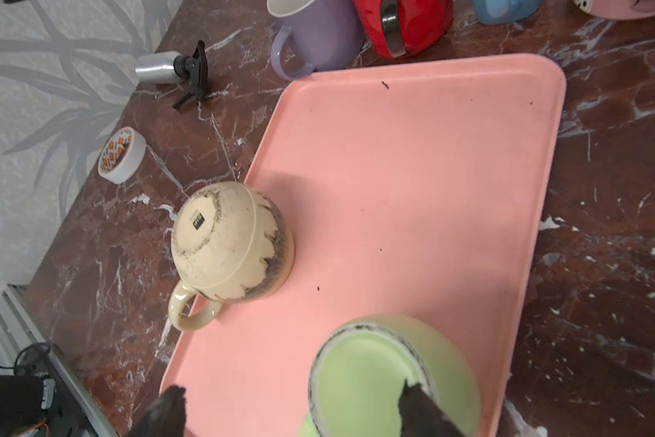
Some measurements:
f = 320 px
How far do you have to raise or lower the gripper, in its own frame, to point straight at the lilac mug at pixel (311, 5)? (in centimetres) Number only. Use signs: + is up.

12.1

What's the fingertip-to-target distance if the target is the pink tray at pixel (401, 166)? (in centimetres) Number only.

23.5

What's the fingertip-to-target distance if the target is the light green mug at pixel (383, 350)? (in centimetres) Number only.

6.3

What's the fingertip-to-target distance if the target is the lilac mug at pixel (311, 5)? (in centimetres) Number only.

32.0

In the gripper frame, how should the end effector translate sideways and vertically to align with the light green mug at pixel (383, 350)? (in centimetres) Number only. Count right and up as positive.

[4.3, -2.5]

